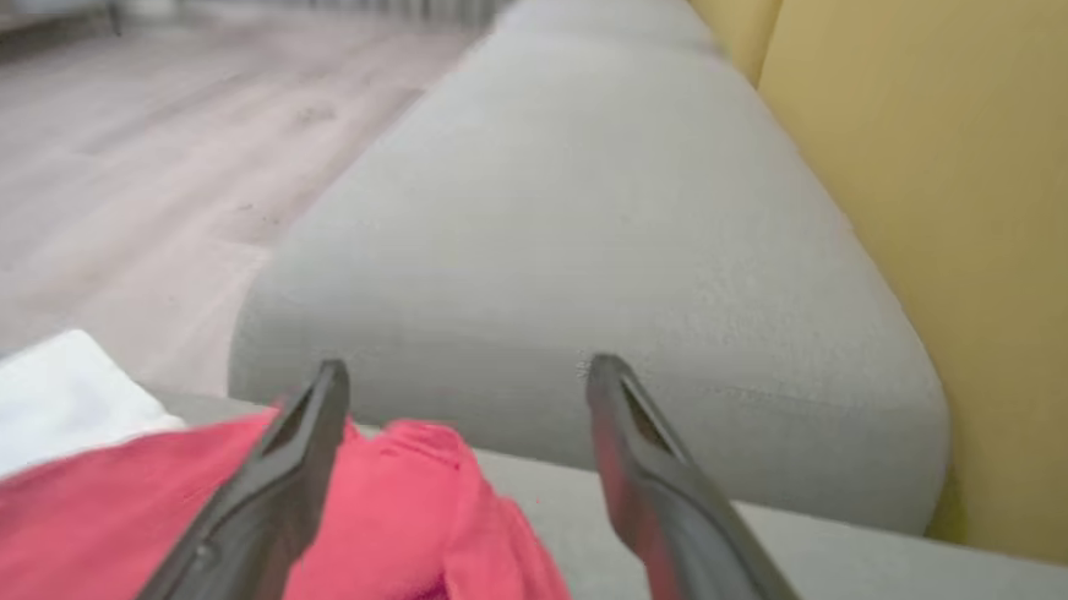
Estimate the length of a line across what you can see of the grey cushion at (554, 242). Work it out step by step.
Actual size ≈ 50.8 cm
Opposite edges: (323, 196), (901, 312)
Apparent size = √((901 - 323)² + (312 - 196)²) = 590 px
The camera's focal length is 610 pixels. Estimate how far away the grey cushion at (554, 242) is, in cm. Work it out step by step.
Distance = focal length · actual size / apparent size = 610 · 50.8 / 590 = 52.5 cm
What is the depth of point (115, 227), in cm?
121.3
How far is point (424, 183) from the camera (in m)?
0.589
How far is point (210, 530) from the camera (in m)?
0.074
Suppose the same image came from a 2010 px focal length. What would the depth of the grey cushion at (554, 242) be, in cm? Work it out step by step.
Distance = focal length · actual size / apparent size = 2010 · 50.8 / 590 = 173.1 cm
